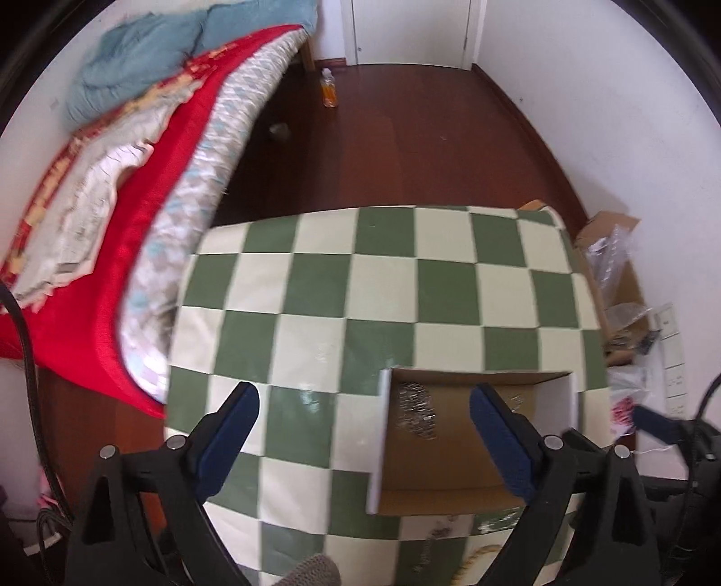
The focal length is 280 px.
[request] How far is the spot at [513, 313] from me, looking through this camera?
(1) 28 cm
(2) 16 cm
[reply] 1
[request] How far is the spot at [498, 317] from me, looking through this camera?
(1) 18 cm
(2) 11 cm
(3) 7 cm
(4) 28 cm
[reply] 4
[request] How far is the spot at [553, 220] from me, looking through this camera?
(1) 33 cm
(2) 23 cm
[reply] 1
